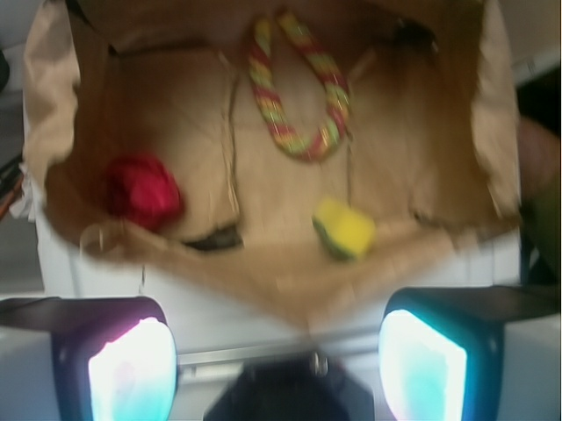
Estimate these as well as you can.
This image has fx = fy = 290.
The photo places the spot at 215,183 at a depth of 24 cm.
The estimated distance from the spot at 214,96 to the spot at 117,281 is 18 cm.
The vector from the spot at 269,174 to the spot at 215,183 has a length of 4 cm.
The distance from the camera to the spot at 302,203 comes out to 24 cm.
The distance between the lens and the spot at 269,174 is 24 cm.
